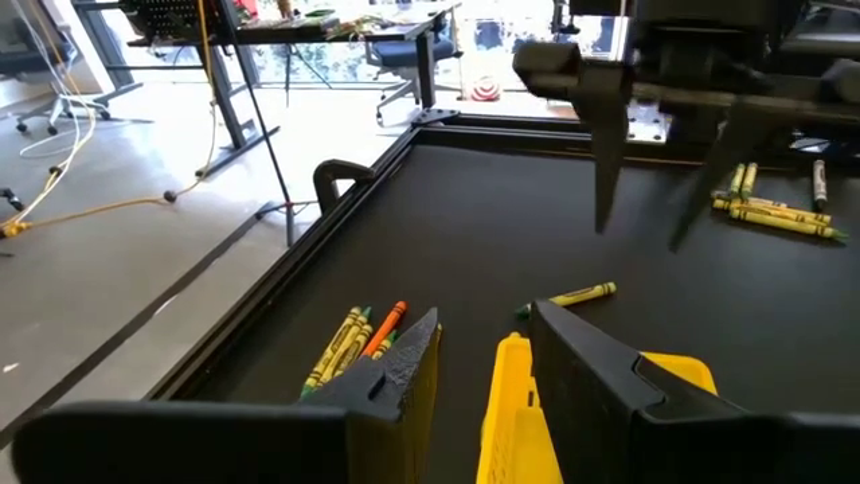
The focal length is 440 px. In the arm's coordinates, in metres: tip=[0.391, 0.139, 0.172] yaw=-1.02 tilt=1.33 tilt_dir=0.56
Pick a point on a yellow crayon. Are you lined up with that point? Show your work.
Yellow crayon: pixel (828, 233)
Where the gripper would land if it went straight down: below the picture
Offset right in the picture ≈ 0.337 m
Offset up in the picture ≈ 0.249 m
Picture right, in the arm's axes = (cos(yaw), sin(yaw)) = (cos(-1.02), sin(-1.02)) = (0.523, -0.852)
Picture up, in the arm's axes = (-sin(yaw), cos(yaw)) = (0.852, 0.523)
Move = offset right · picture right + offset up · picture up = 0.337 · (0.523, -0.852) + 0.249 · (0.852, 0.523) = (0.388, -0.157) m
New position = tip + move = (0.391, 0.139) + (0.388, -0.157) = (0.779, -0.018) m
Distance to move = √(0.388² + (-0.157)²) = 0.419 m
Lined up (within 0.02 m)? 0.419 ≥ 0.02, so no
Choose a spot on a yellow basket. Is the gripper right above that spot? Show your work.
Yellow basket: pixel (518, 456)
Where the gripper would land if it went straight down: below the picture
Offset right in the picture ≈ 0.027 m
Offset up in the picture ≈ 0.065 m
Picture right, in the arm's axes = (cos(yaw), sin(yaw)) = (cos(-1.02), sin(-1.02)) = (0.523, -0.852)
Picture up, in the arm's axes = (-sin(yaw), cos(yaw)) = (0.852, 0.523)
Move = offset right · picture right + offset up · picture up = 0.027 · (0.523, -0.852) + 0.065 · (0.852, 0.523) = (0.070, 0.011) m
New position = tip + move = (0.391, 0.139) + (0.070, 0.011) = (0.461, 0.150) m
Distance to move = √(0.070² + 0.011²) = 0.071 m
Lined up (within 0.02 m)? 0.071 ≥ 0.02, so no
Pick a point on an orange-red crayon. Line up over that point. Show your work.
Orange-red crayon: pixel (393, 317)
Where the gripper would land if it went straight down: below the picture
Offset right in the picture ≈ -0.055 m
Offset up in the picture ≈ 0.182 m
Picture right, in the arm's axes = (cos(yaw), sin(yaw)) = (cos(-1.02), sin(-1.02)) = (0.523, -0.852)
Picture up, in the arm's axes = (-sin(yaw), cos(yaw)) = (0.852, 0.523)
Move = offset right · picture right + offset up · picture up = -0.055 · (0.523, -0.852) + 0.182 · (0.852, 0.523) = (0.126, 0.142) m
New position = tip + move = (0.391, 0.139) + (0.126, 0.142) = (0.517, 0.281) m
Distance to move = √(0.126² + 0.142²) = 0.190 m
Already lined up (within 0.02 m)? 0.190 ≥ 0.02, so no
